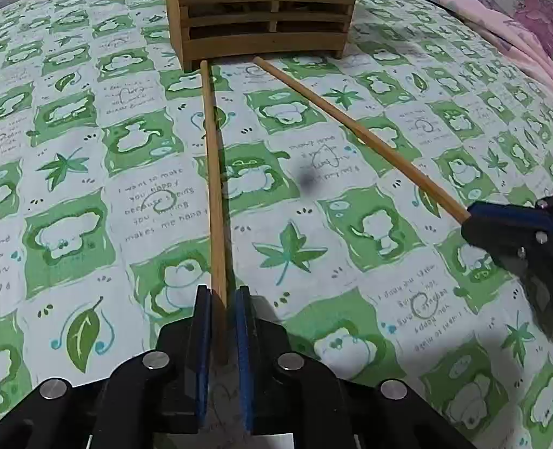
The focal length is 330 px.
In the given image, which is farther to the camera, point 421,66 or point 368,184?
point 421,66

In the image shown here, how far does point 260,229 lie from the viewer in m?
0.150

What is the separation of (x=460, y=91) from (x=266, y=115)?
207 mm

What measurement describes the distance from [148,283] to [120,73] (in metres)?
0.168

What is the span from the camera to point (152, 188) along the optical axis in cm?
15.2

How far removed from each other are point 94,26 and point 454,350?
15.19 inches

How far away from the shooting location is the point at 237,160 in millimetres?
170

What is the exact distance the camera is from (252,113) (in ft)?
0.644

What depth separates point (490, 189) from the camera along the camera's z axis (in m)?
0.195

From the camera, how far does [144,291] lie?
12.4 cm

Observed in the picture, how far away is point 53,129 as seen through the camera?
16.5 cm

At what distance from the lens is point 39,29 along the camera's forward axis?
0.818 ft

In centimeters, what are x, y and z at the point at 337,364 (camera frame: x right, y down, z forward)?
(2.5, 5.4, 12.1)

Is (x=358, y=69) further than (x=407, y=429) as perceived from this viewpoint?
Yes

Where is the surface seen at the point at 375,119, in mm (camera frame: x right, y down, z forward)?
(70, -70, 213)

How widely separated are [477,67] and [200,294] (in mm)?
408

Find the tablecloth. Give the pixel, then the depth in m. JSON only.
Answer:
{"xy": [17, 148], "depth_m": 0.152}

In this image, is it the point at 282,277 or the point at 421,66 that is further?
the point at 421,66
